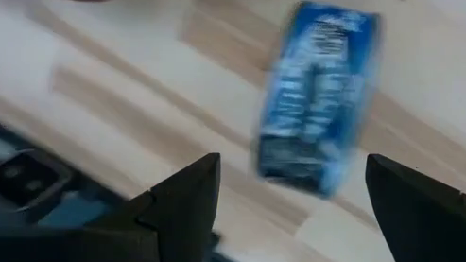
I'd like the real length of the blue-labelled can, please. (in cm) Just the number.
7.0
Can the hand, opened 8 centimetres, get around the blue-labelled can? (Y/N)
Y
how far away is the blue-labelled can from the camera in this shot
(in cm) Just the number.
10.2
